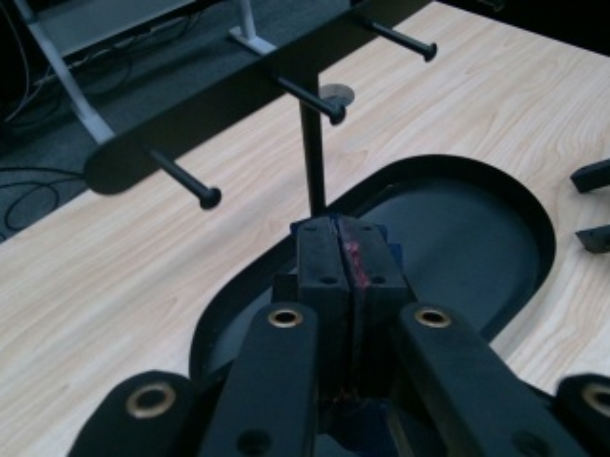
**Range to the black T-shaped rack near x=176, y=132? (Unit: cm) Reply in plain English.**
The camera sees the black T-shaped rack near x=176, y=132 at a depth of 16.3 cm.

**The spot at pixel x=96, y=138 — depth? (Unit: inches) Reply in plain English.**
The spot at pixel x=96, y=138 appears at a camera distance of 55.2 in.

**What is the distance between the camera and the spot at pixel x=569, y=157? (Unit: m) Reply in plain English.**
The spot at pixel x=569, y=157 lies at roughly 0.390 m from the camera.

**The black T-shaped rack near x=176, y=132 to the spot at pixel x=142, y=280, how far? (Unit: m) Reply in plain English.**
The straight-line distance between the black T-shaped rack near x=176, y=132 and the spot at pixel x=142, y=280 is 0.218 m.

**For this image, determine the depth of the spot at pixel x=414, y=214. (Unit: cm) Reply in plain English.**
The spot at pixel x=414, y=214 is at a depth of 36.1 cm.

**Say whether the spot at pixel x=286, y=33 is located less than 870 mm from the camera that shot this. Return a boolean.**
false

